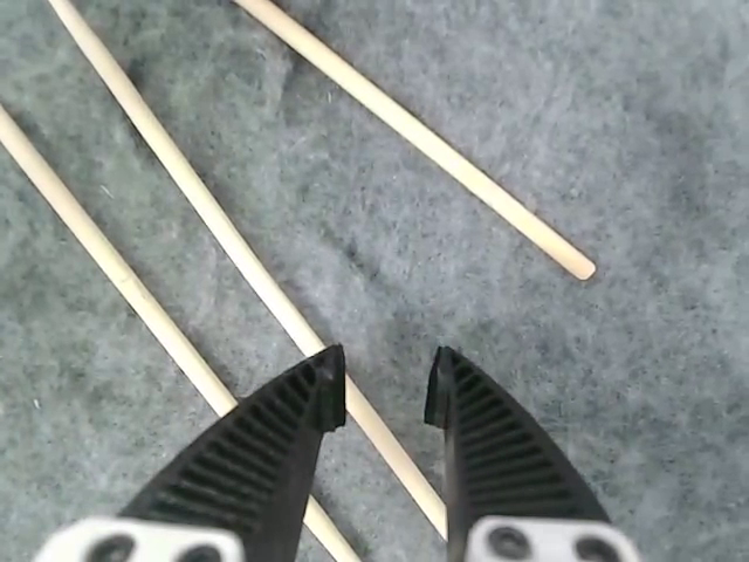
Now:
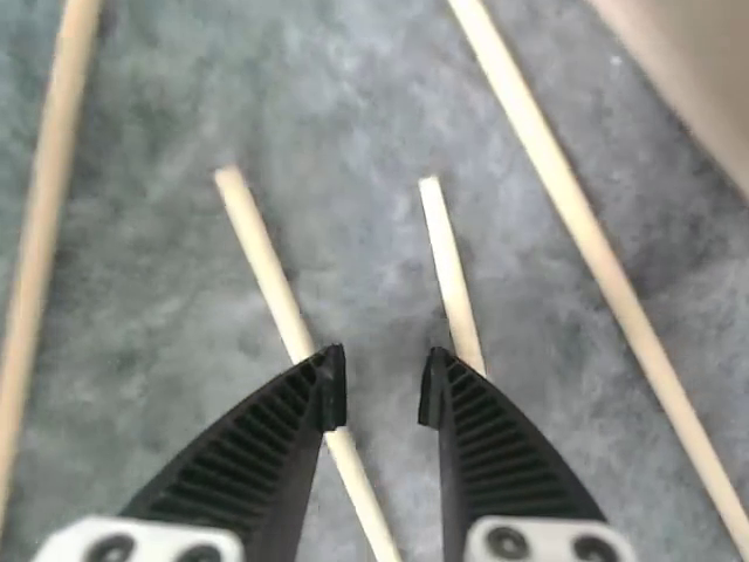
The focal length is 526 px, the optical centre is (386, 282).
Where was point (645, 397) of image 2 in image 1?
[334, 96]
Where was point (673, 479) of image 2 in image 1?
[398, 164]
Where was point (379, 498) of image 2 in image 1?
[140, 274]
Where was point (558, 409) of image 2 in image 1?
[265, 132]
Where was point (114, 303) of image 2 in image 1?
out of view
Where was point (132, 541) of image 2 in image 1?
on the gripper
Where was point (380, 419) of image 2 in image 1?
[112, 194]
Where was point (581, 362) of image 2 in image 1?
[264, 83]
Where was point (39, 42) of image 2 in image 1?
out of view
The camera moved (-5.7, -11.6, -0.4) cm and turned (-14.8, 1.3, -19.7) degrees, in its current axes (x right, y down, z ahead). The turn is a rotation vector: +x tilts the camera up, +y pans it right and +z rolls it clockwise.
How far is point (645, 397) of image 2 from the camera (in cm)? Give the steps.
In image 1: (334, 96)
Lens distortion: small
With the camera's turn undone = (334, 96) rotated by (14.8, -1.3, 19.7) degrees = (415, -84)
Disparity in y = -84 - 397 = -481 px
Pixels from centre = -84 - 282 = -366 px
Depth = (focal length * move down - pixels from centre * move ahead) / disparity = (526 * (-11.6) - (-366) * (-0.4)) / (-481) = (-6101.6 - 146.4) / (-481) = -6248 / (-481) = 13.0 cm
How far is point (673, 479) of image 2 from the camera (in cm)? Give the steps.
In image 1: (398, 164)
Lens distortion: small
With the camera's turn undone = (398, 164) rotated by (14.8, -1.3, 19.7) degrees = (454, 22)
Disparity in y = 22 - 479 = -457 px
Pixels from centre = 22 - 282 = -260 px
Depth = (focal length * move down - pixels from centre * move ahead) / disparity = (526 * (-11.6) - (-260) * (-0.4)) / (-457) = (-6101.6 - 104) / (-457) = -6205.6 / (-457) = 13.6 cm
